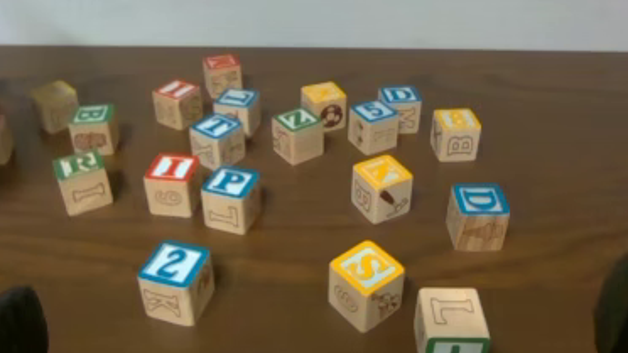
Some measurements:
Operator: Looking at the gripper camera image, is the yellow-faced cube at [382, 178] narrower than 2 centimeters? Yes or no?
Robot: No
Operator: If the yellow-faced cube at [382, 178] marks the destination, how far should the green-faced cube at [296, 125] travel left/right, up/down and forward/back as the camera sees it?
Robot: 5.7 centimeters right; 3.4 centimeters down; 6.1 centimeters back
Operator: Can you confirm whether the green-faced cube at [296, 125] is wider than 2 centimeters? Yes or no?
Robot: Yes
